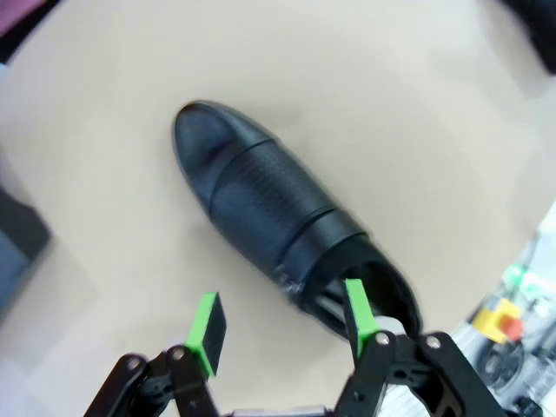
- Quick one: depth of the spot at column 366, row 85? Roughly is fine.
- Around 28 cm
- Note to self: check how much farther the spot at column 352, row 116 is from the camera than the spot at column 204, row 179. Roughly is fine.
- Around 4 cm
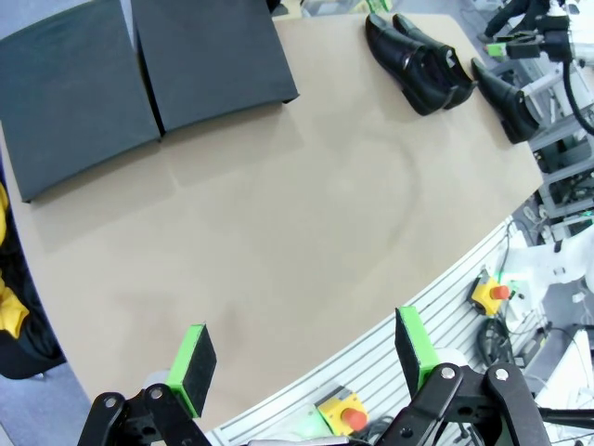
- Quick one: depth of the spot at column 448, row 338? Roughly is fine.
- Around 75 cm
- Note to self: check how much farther the spot at column 199, row 52 is from the camera than the spot at column 45, row 127. Roughly is fine.
- Around 9 cm
